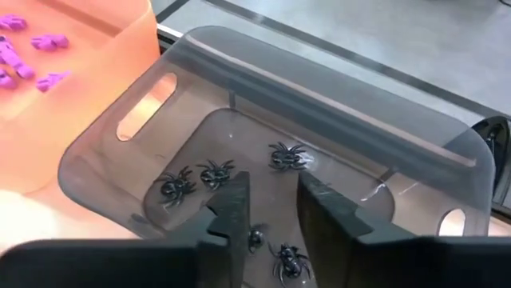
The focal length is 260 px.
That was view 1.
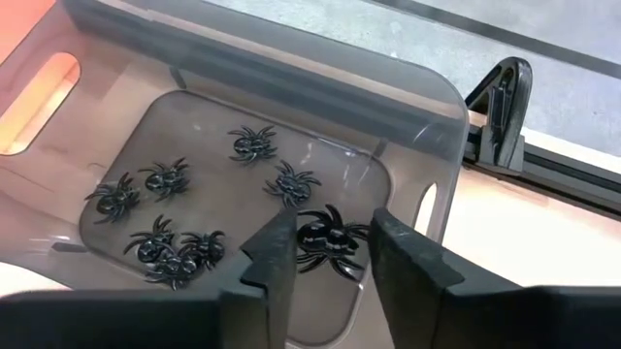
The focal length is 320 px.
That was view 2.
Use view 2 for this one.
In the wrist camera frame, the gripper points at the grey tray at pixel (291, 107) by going up.
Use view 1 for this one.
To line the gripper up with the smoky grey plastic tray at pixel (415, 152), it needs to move 11.3 centimeters right.
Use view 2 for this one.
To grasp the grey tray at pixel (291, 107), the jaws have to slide left.
